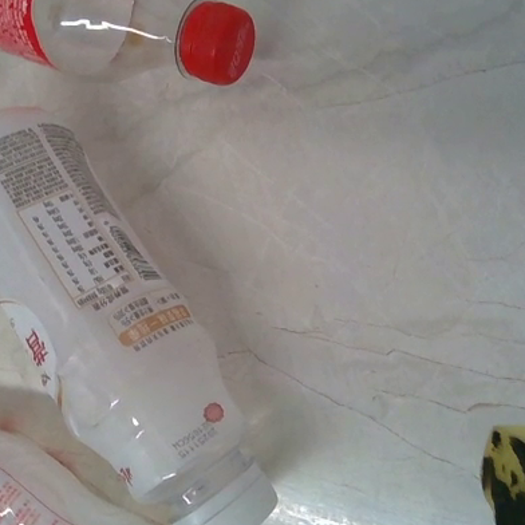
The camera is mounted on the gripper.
<question>To line the red cap at (218, 31) up horizontally with the white-labelled bottle at (119, 350) in the image, which way should it slide, right or left?</question>
<answer>Left</answer>
<question>To have a horizontal scan of the image reach the white-labelled bottle at (119, 350) before the red cap at (218, 31), should it begin at the left or right edge?</question>
<answer>Left</answer>
